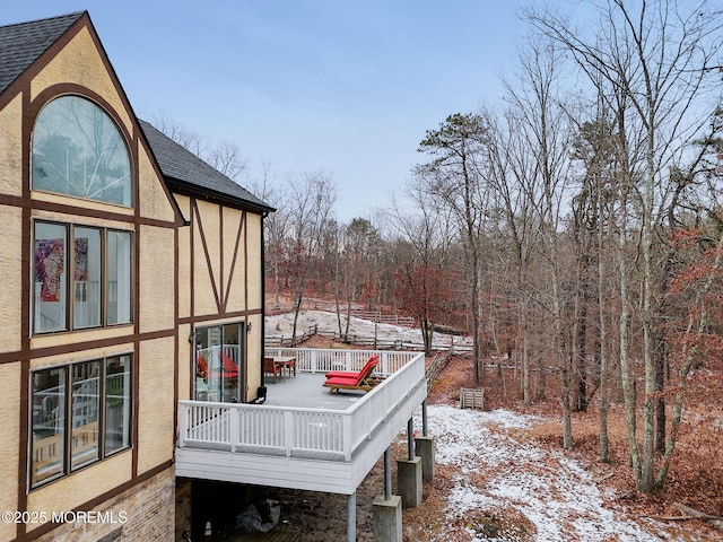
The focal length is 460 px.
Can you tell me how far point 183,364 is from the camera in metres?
8.66

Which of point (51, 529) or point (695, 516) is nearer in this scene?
point (51, 529)

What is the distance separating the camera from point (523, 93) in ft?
56.1

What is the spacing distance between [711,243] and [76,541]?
48.2 ft

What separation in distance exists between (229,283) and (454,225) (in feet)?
74.5

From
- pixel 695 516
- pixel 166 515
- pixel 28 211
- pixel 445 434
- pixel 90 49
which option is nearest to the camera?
pixel 28 211

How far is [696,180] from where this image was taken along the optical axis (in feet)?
43.6

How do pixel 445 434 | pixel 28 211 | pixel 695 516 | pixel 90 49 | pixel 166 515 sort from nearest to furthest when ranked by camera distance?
pixel 28 211, pixel 90 49, pixel 166 515, pixel 695 516, pixel 445 434

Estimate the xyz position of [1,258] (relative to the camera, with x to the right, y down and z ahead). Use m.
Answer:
(-4.15, -0.15, 5.33)

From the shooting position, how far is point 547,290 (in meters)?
19.9

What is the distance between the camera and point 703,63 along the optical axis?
10266 millimetres

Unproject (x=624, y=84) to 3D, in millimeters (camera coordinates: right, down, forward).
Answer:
(6708, -4775, 11812)

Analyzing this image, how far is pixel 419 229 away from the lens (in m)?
34.9

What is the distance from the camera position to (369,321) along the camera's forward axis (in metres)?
42.2

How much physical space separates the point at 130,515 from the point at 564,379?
45.0 feet

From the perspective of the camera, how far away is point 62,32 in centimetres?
622

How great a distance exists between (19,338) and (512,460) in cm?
1352

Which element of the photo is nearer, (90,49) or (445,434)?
(90,49)

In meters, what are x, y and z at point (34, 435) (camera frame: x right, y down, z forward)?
(-4.08, 2.05, 5.77)

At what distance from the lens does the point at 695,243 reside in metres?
11.8

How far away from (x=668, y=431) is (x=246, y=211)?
17.9 m

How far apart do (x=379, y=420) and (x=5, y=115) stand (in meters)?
7.54

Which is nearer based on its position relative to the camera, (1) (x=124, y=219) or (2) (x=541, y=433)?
(1) (x=124, y=219)
